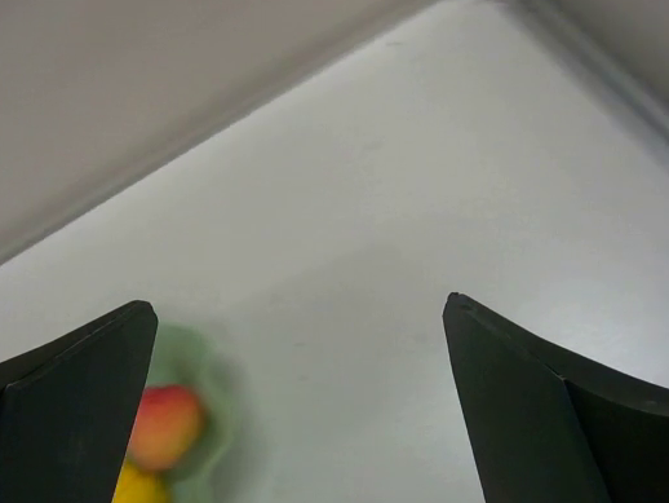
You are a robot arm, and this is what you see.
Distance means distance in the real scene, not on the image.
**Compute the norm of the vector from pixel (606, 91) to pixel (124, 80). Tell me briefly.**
Somewhere around 47.4 cm.

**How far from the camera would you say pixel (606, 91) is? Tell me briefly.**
About 45.9 cm.

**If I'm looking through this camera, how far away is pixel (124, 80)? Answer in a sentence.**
Its depth is about 52.7 cm.

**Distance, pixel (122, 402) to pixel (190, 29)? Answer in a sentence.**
That's roughly 47.5 cm.

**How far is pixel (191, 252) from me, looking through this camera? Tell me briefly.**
Close to 54.1 cm.

